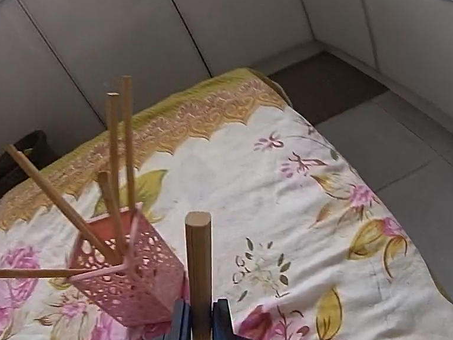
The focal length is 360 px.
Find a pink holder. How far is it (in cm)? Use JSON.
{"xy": [137, 291], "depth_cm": 32.2}
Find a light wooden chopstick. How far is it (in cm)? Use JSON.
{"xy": [3, 273], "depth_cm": 26.8}
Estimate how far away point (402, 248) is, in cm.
29.5
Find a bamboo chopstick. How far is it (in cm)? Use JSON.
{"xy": [62, 204], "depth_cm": 34.7}
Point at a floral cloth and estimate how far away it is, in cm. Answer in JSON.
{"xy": [320, 276], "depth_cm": 31.8}
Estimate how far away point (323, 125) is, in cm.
95.4
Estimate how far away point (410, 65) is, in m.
0.694
